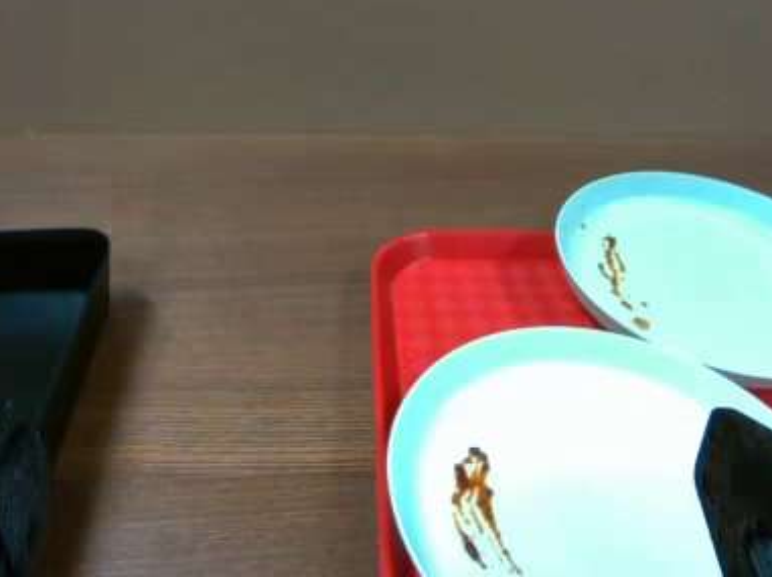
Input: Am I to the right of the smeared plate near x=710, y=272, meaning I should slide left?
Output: no
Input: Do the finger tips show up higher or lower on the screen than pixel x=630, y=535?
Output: higher
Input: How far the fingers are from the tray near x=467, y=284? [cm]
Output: 32.3
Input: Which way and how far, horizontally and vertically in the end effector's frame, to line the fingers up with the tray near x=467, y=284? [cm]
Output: right 5.9, down 14.8
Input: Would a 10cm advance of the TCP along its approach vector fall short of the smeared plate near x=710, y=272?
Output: yes
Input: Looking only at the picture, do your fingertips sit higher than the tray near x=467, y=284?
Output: no
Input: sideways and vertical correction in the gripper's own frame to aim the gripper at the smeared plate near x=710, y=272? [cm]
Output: right 21.4, down 14.3
